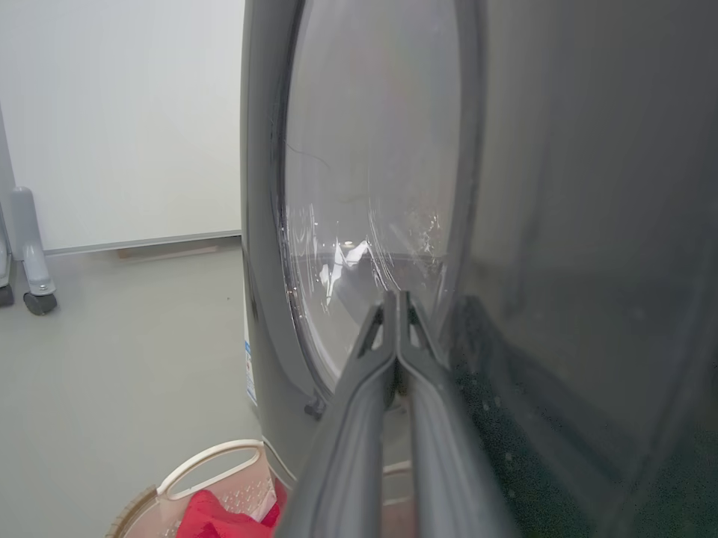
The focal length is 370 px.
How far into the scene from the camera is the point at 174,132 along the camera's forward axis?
39.78 inches

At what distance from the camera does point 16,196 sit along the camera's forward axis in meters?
0.835

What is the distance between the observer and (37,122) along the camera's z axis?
0.844 metres

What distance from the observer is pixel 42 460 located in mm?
494

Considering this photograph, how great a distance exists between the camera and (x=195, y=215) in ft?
3.548

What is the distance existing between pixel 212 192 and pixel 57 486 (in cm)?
80.6

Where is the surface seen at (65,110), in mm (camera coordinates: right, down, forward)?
(-656, -355, 868)

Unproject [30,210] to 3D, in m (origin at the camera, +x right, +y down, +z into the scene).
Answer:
(-0.741, -0.132, 0.863)

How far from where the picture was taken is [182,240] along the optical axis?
1.073 meters

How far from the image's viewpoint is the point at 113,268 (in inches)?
43.48

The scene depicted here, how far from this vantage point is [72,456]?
50.2 cm

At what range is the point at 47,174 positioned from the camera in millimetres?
871

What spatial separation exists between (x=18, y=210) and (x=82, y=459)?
64.2cm

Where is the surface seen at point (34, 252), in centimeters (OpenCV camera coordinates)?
(-74.7, -3.8, 87.4)
